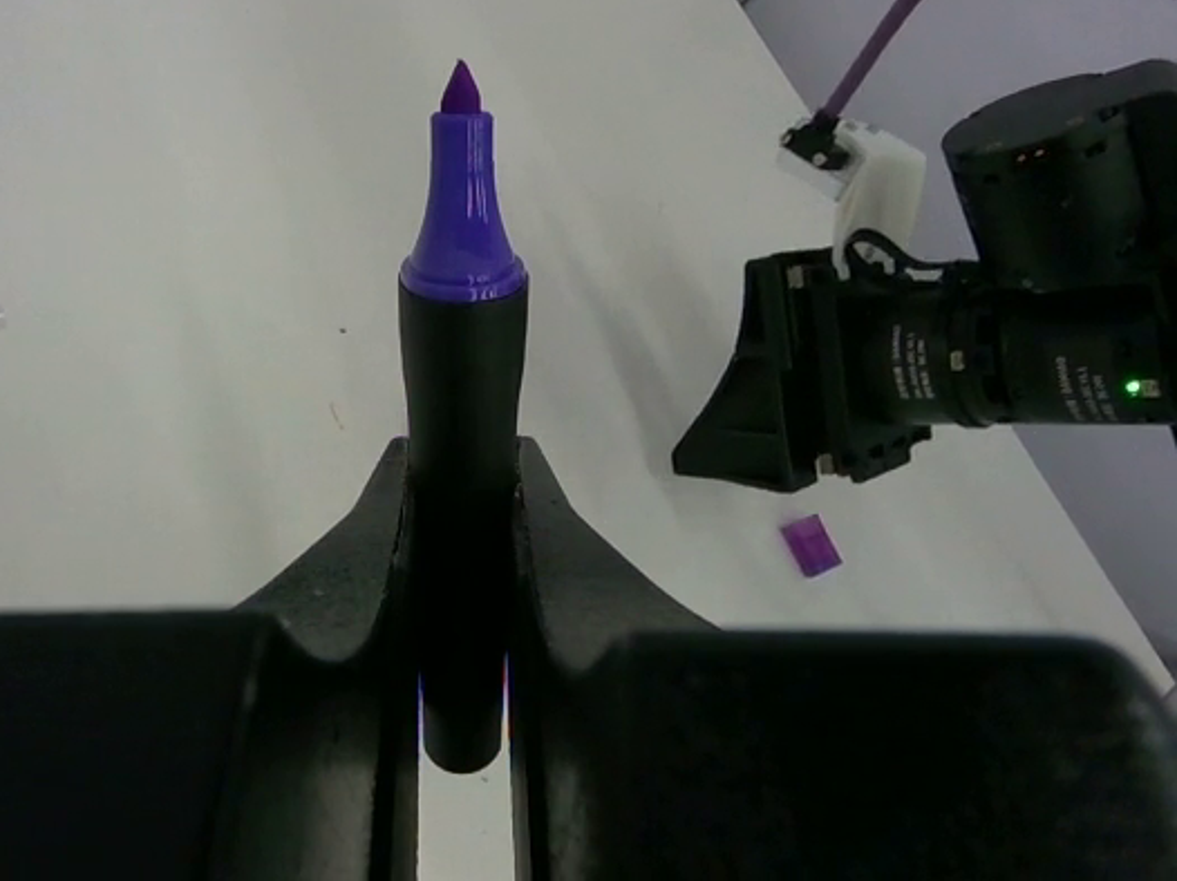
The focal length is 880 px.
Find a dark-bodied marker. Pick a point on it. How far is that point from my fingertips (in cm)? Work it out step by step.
Where the fingertips would meet: pixel (463, 457), depth ≈ 14.9 cm
Dark-bodied marker: pixel (464, 276), depth ≈ 10.5 cm
Forward = object depth - fingertip depth = 10.5 - 14.9 = -4.4 cm
Right of the fingertips ≈ 0.1 cm
Down from the fingertips ≈ -2.7 cm
Distance = sqrt(forward^2 + right^2 + down^2) = sqrt((-4.4)^2 + 0.1^2 + (-2.7)^2) = 5.2 cm
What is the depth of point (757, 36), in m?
0.85
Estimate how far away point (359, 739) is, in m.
0.06
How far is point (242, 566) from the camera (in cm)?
32.6
